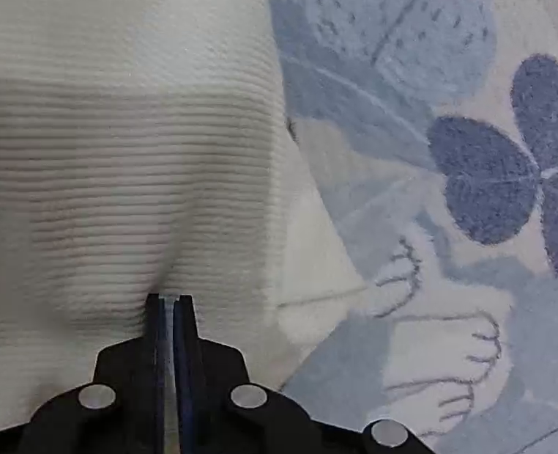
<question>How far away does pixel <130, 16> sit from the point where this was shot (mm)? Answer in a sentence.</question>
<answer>From where the picture was taken, pixel <130, 16> is about 108 mm away.</answer>
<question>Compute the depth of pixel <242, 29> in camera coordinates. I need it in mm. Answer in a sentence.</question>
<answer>The z-distance from the camera to pixel <242, 29> is 132 mm.</answer>
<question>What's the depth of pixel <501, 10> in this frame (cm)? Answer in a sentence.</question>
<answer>The camera sees pixel <501, 10> at a depth of 29.0 cm.</answer>
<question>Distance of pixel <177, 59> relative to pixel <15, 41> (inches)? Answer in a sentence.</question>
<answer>The distance of pixel <15, 41> from pixel <177, 59> is about 1.8 in.</answer>
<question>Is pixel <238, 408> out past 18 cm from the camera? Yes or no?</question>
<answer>No</answer>
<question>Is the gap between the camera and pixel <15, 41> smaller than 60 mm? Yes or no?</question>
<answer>No</answer>
